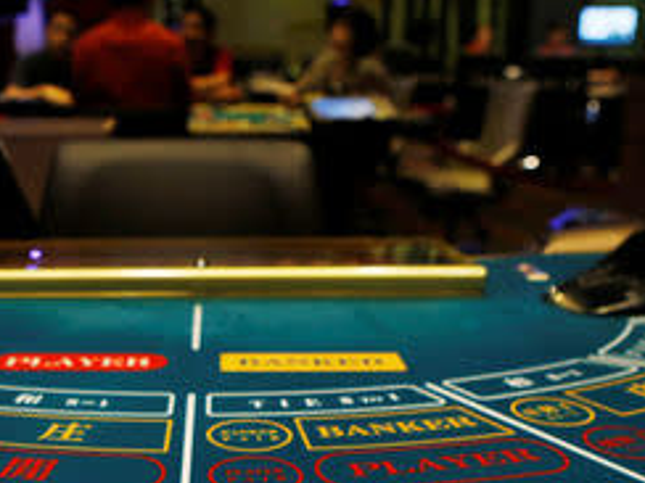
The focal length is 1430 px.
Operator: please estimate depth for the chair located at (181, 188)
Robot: Around 2.66 m
